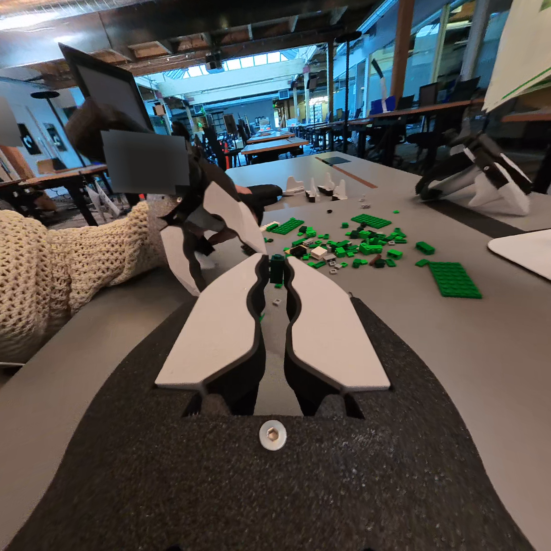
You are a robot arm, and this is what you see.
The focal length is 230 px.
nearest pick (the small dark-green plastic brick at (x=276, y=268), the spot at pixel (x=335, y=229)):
The small dark-green plastic brick at (x=276, y=268)
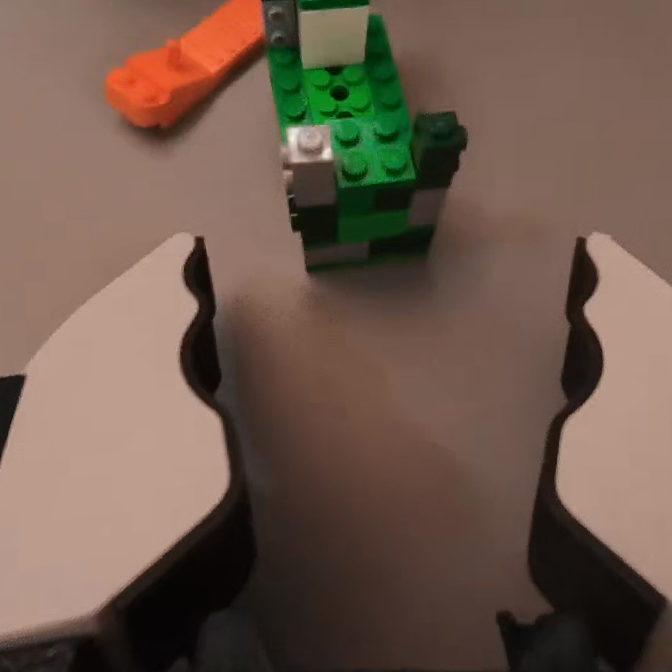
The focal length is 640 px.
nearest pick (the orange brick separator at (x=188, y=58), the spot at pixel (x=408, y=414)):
The spot at pixel (x=408, y=414)
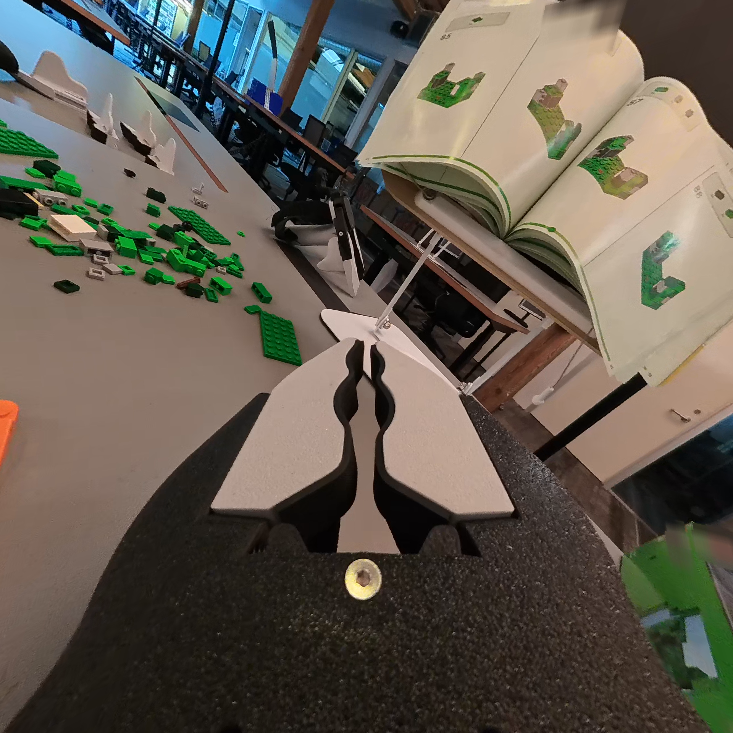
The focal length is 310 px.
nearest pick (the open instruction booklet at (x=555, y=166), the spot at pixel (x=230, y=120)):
The open instruction booklet at (x=555, y=166)
